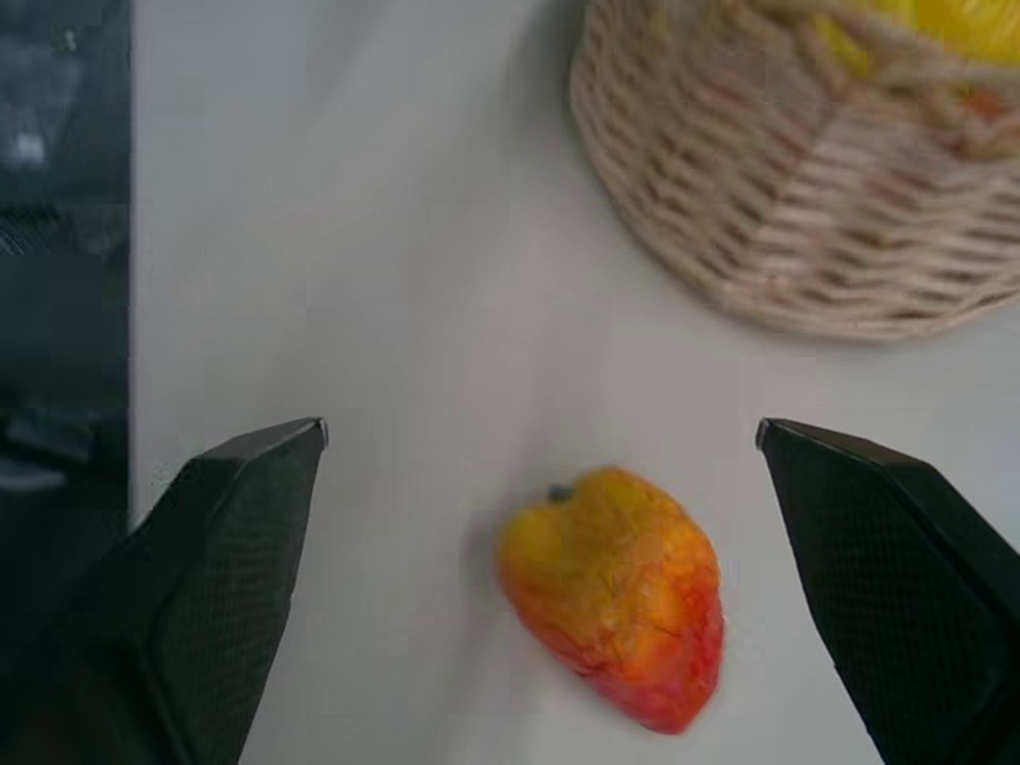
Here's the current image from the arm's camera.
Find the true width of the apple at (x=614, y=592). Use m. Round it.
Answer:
approx. 0.06 m
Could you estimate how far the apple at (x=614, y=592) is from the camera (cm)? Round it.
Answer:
approx. 14 cm
